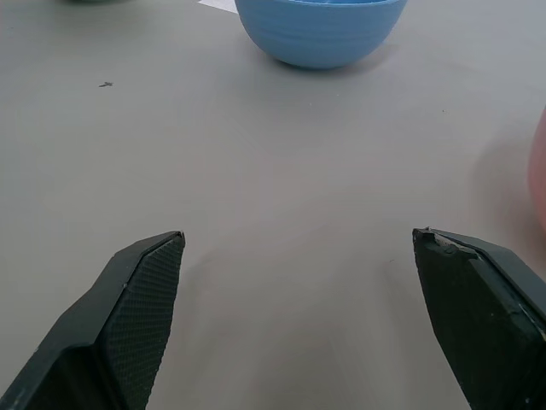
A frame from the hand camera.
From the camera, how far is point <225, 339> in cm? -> 10.8
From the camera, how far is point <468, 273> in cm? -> 7.2
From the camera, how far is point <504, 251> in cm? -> 7.4
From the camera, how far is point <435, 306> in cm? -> 8.7
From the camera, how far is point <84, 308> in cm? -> 6.2
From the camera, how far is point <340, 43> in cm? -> 22.1
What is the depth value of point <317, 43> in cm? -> 22.3
